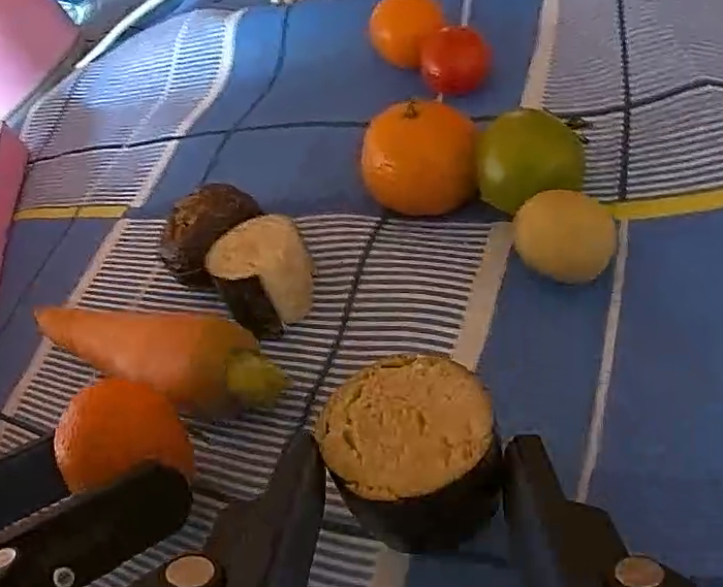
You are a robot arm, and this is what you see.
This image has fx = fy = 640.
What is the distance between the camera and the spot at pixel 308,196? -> 23.6cm
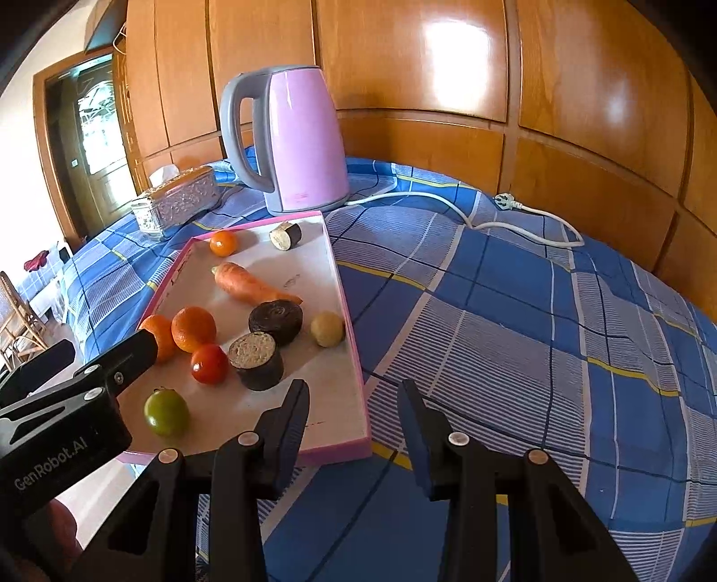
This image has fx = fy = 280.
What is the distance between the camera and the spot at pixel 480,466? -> 6.2cm
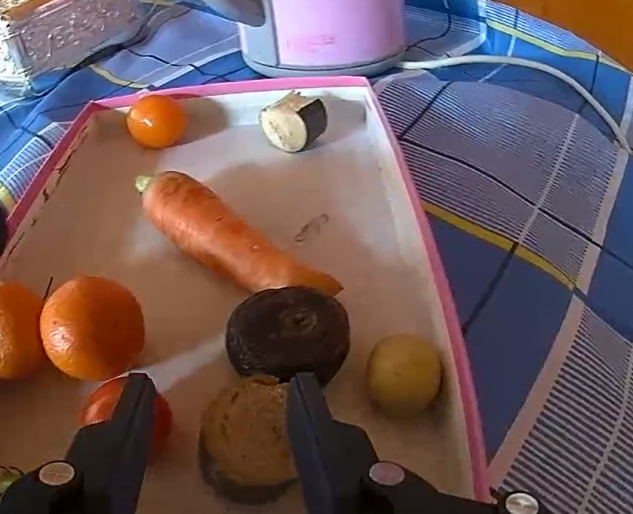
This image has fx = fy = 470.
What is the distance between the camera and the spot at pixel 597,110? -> 33.0cm
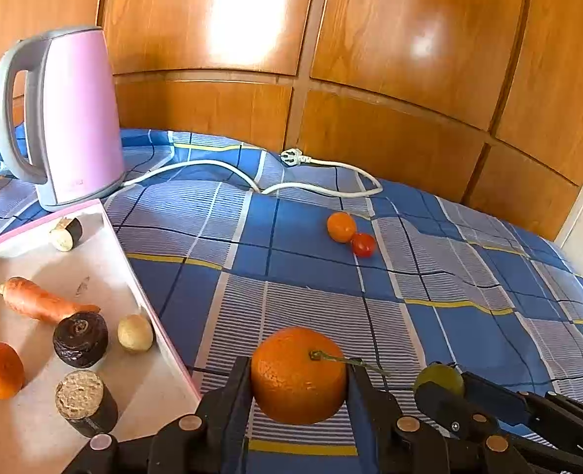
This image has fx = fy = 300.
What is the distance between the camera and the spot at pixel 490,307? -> 30.1cm
